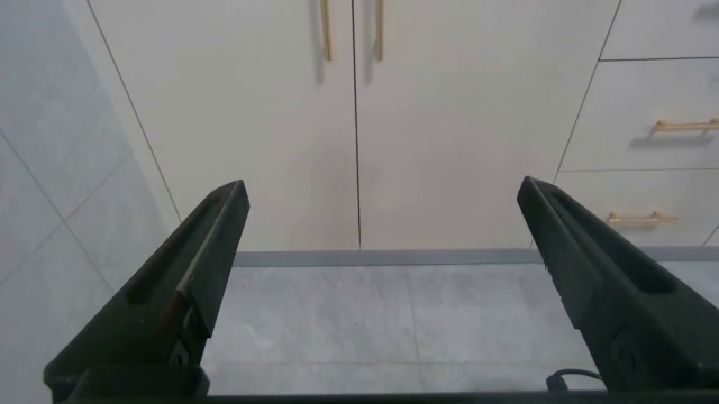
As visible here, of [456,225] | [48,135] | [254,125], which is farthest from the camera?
[456,225]

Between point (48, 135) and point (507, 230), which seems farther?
point (507, 230)

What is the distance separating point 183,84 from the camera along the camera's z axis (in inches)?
25.24

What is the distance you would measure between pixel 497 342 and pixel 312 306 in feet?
1.46

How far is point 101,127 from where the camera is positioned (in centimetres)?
63.8

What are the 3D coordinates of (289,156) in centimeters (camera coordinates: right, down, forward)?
(-13.8, -10.2, 73.6)

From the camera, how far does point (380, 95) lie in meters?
0.65

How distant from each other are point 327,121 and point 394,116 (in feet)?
0.41

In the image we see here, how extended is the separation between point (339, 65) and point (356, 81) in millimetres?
39

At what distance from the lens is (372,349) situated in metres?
0.83

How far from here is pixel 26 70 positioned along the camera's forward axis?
0.50 m

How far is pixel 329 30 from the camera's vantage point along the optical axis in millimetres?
583

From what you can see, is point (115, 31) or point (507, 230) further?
point (507, 230)

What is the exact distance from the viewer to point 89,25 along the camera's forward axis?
1.908 ft

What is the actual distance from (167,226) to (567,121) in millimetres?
881

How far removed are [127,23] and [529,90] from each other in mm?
678

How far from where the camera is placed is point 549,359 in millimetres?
793

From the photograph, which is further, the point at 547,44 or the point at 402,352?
the point at 402,352

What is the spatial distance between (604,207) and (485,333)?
0.39m

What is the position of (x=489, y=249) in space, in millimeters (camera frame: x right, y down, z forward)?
(325, 105, 910)

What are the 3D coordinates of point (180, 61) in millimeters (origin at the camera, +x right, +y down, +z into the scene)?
(-300, -247, 616)

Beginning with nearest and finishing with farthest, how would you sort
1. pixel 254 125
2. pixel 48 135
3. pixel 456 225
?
pixel 48 135, pixel 254 125, pixel 456 225

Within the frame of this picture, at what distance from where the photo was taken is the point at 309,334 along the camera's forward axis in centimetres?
86.3
